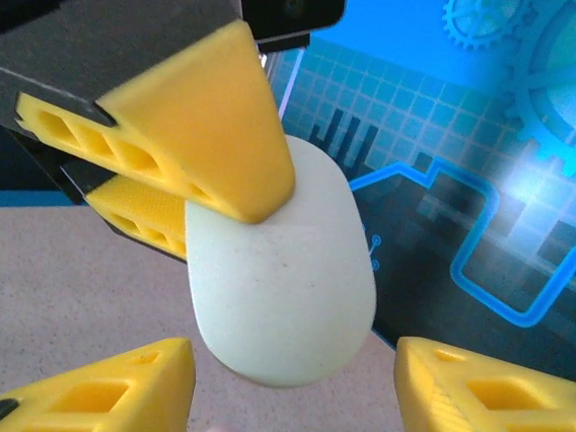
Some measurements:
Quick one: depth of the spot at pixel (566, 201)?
491 millimetres

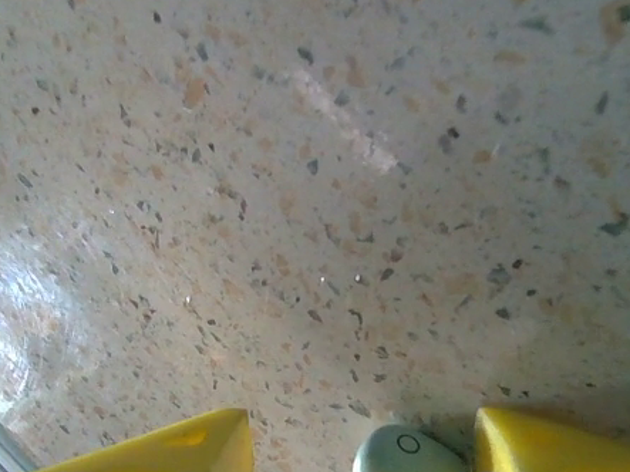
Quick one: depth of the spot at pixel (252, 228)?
101 millimetres

